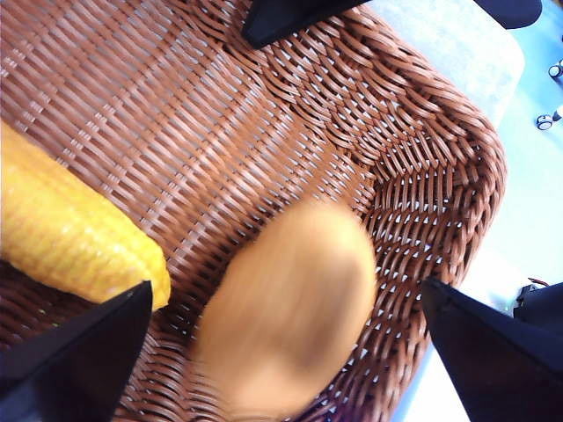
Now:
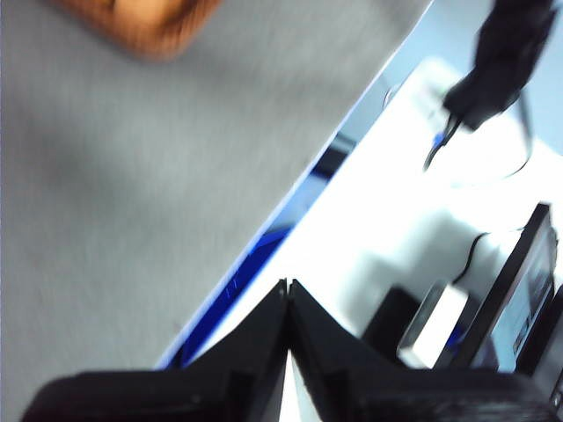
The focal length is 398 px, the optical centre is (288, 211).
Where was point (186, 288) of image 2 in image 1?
out of view
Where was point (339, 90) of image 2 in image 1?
hidden
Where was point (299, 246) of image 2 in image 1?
out of view
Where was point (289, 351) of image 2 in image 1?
on the gripper
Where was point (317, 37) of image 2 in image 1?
hidden
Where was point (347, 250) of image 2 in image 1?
out of view
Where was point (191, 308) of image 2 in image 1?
out of view
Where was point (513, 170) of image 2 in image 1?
out of view
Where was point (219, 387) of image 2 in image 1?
on the gripper
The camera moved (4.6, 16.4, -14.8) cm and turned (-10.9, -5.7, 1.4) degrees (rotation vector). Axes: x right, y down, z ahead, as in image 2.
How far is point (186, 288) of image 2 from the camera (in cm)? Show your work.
Match in image 1: out of view, so can't triangulate
Depth ≈ 38.5 cm
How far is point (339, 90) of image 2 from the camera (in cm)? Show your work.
Match in image 1: hidden, so can't triangulate
Depth ≈ 48.3 cm
